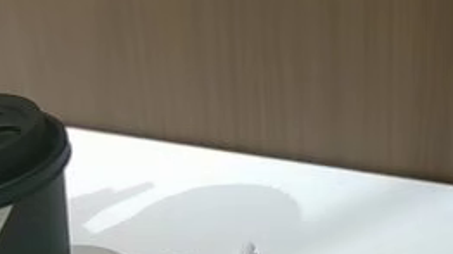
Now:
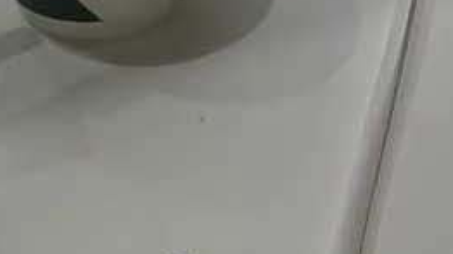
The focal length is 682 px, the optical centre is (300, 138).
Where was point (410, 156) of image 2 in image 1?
out of view
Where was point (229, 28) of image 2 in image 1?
out of view
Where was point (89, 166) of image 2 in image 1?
out of view
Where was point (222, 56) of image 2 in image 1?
out of view
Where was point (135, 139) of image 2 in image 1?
out of view
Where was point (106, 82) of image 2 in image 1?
out of view
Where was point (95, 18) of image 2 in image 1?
out of view
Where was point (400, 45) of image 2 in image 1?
out of view
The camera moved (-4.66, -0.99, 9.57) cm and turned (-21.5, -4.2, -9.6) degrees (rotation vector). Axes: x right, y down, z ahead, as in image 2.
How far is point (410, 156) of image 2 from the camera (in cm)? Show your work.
In image 1: out of view, so can't triangulate
Depth by eye ≈ 22.3 cm
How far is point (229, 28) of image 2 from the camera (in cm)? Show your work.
In image 1: out of view, so can't triangulate
Depth by eye ≈ 25.6 cm
